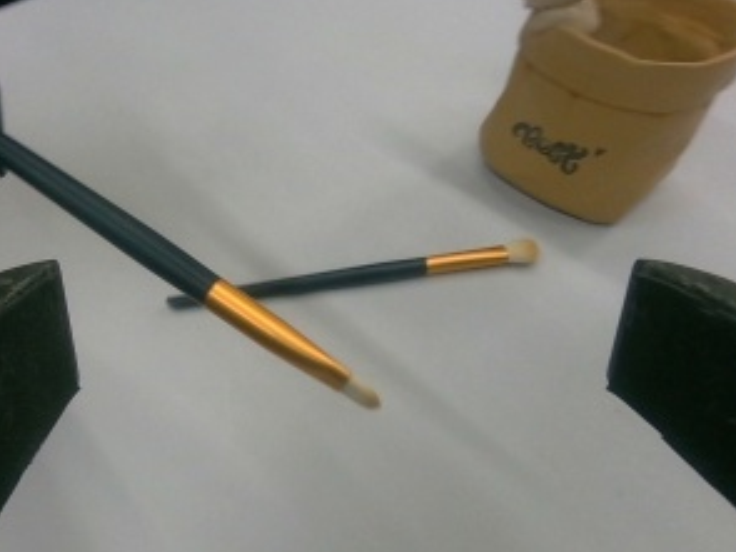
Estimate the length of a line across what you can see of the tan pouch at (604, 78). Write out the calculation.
Physical size ≈ 7.0 cm
Opposite edges: (539, 33), (689, 136)
Apparent size = √((689 − 539)² + (136 − 33)²) = 182 px
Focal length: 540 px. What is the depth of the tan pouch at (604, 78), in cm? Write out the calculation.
Distance = focal length × physical size / apparent size = 540 × 7.0 / 182 = 20.8 cm
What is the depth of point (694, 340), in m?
0.071
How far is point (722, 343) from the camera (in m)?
0.068
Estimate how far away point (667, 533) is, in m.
0.162
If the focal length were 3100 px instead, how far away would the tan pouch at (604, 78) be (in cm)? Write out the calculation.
Distance = focal length × physical size / apparent size = 3100 × 7.0 / 182 = 119.2 cm
